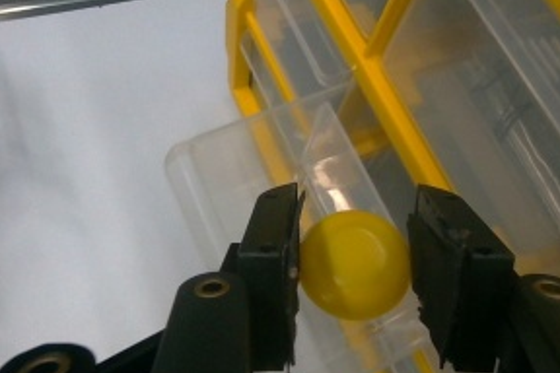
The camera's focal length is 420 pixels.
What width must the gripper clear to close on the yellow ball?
around 0.9 inches

